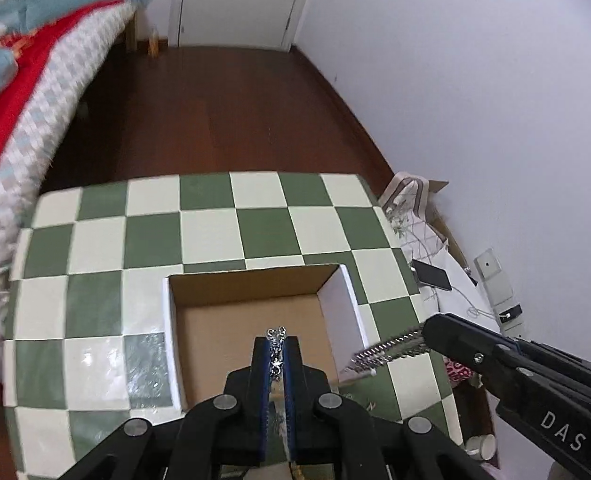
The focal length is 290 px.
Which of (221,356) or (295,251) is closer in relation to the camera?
(221,356)

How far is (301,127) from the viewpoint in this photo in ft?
4.392

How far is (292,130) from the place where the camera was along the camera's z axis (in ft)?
4.276

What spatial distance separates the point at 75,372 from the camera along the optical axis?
0.211m

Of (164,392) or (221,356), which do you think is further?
(221,356)

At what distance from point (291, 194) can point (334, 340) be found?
0.732ft

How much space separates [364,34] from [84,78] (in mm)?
1281

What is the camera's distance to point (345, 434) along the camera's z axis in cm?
6.4

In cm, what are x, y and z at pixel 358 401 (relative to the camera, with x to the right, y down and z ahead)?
(7.5, 18.1, 28.7)

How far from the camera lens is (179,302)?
10.95 inches

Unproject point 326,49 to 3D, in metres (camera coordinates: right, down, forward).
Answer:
(0.218, -1.215, 1.543)

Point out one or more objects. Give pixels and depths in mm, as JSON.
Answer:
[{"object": "dark red-brown wooden floor", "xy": [201, 114], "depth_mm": 1199}]

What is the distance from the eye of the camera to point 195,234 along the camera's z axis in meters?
0.345

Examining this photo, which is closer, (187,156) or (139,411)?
(139,411)

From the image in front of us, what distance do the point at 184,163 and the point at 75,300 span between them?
0.847 metres

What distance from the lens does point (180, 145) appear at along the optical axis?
3.440 feet

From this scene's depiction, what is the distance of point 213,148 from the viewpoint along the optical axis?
1088mm

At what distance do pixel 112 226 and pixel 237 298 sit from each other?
0.625 ft
